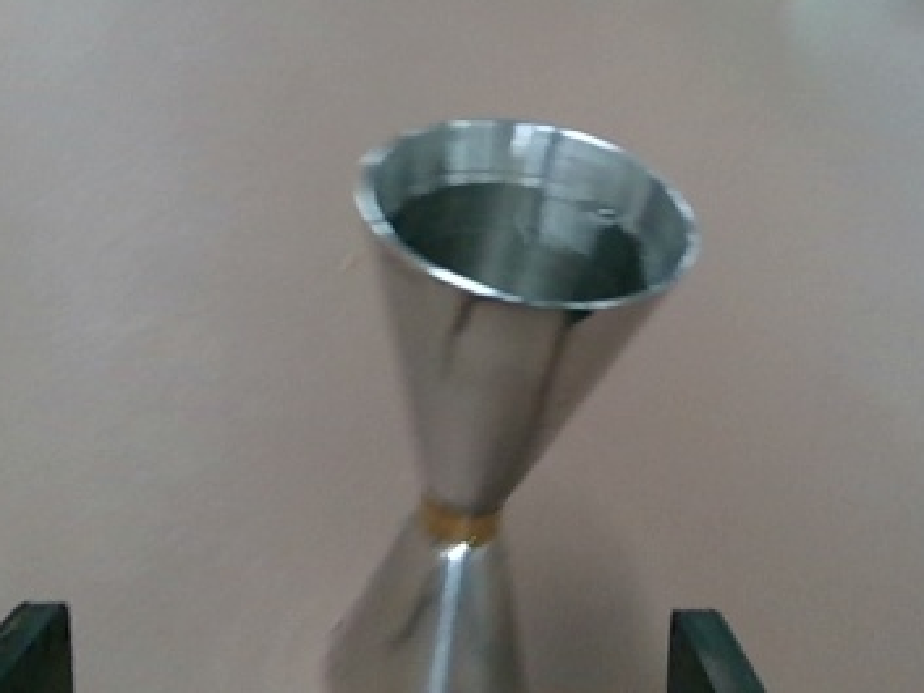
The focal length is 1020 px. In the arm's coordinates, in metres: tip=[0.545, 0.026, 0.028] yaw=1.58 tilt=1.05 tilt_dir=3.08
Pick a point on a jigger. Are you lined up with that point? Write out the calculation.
Jigger: at (501, 417)
Where the gripper would land if lowered straight down: (374, 626)
Offset right in the image ≈ 0.015 m
Offset up in the image ≈ 0.005 m
Image right, in the arm's axes = (cos(yaw), sin(yaw)) = (cos(1.58), sin(1.58)) = (-0.009, 1.000)
Image up, in the arm's axes = (-sin(yaw), cos(yaw)) = (-1.000, -0.009)
Move = offset right × image right + offset up × image up = 0.015 × (-0.009, 1.000) + 0.005 × (-1.000, -0.009) = (-0.005, 0.015) m
Target = tip + move = (0.545, 0.026) + (-0.005, 0.015) = (0.540, 0.041) m
Length of the move = √((-0.005)² + 0.015²) = 0.016 m
Lined up (within 0.02 m)? 0.016 < 0.02, so yes
